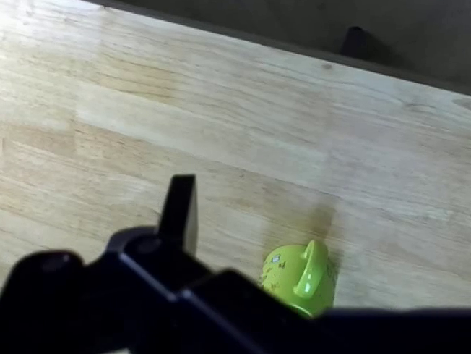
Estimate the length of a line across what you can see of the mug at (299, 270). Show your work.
Physical size ≈ 7.8 cm
Opposite edges: (270, 253), (334, 291)
Apparent size = sqrt((334 - 270)^2 + (291 - 253)^2) = 74 px
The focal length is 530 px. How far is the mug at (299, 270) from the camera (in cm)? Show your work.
Depth = focal length * physical size / apparent size = 530 * 7.8 / 74 = 55.9 cm
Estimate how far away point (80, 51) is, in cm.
56.3
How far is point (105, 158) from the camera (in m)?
0.611
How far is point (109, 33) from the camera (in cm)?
54.5
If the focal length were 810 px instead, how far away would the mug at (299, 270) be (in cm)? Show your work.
Depth = focal length * physical size / apparent size = 810 * 7.8 / 74 = 85.4 cm
